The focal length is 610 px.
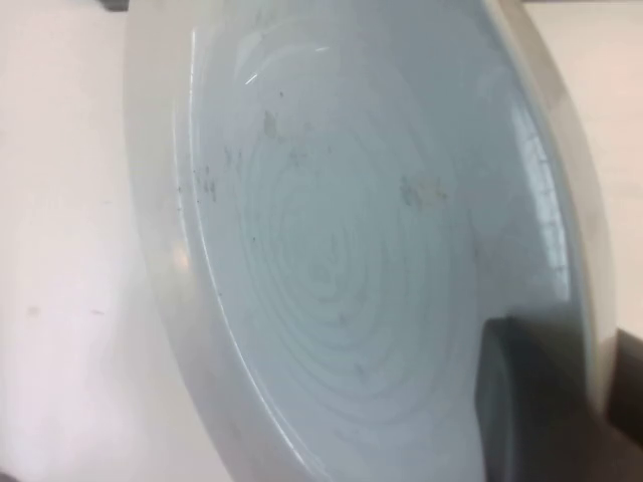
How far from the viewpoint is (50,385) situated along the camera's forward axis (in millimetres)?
452

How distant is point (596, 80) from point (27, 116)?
0.414 meters

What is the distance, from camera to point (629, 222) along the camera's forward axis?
243mm

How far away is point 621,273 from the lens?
0.794 feet

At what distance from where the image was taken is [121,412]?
0.408 metres

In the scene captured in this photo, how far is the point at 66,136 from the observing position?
1.487 ft

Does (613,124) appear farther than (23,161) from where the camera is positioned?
No

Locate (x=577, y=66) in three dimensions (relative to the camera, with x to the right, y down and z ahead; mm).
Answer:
(112, -77, 259)

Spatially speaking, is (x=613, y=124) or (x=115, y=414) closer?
(x=613, y=124)

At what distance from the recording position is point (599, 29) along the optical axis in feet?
0.841

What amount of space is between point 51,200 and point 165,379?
0.174m

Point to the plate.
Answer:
[342, 251]

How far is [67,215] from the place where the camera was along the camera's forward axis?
17.63 inches

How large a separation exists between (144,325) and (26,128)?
20.5cm

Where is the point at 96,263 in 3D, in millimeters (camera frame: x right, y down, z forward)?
(-152, 11, 428)

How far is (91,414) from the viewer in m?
0.425

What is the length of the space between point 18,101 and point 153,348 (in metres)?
0.247
